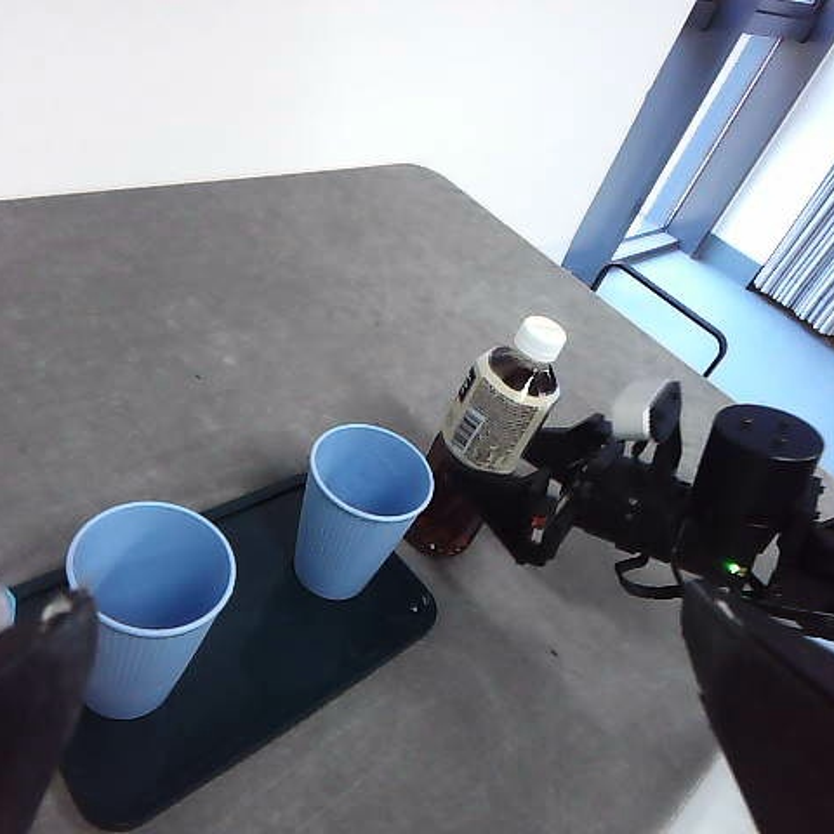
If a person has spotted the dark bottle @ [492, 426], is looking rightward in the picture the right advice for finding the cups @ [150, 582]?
No.
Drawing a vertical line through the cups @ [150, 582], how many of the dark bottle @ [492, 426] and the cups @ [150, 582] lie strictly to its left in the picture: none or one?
None.
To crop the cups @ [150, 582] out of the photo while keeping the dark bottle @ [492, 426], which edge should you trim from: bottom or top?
Bottom.
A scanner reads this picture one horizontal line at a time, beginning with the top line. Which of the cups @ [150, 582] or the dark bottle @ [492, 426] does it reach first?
The dark bottle.
